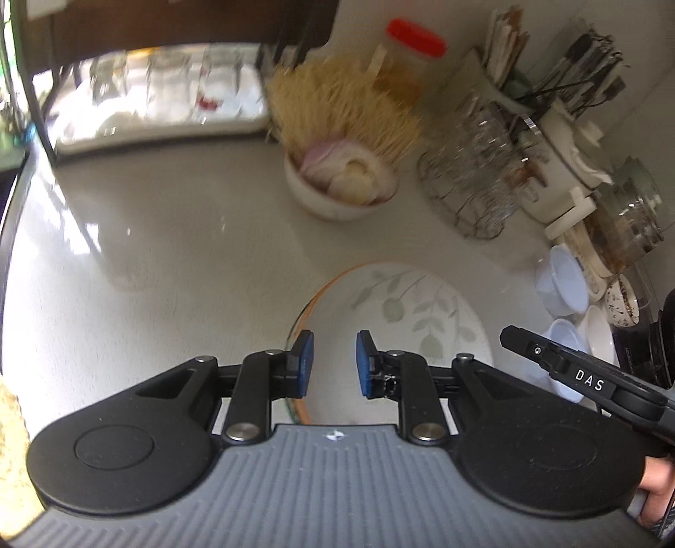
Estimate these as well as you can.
The distance between the lens and the white bowl at (598, 337) is 16.0 inches.
The spot at pixel (280, 283) is at a depth of 11.2 inches.
Measured from the camera, the spot at pixel (192, 138) is 12.7 inches away.
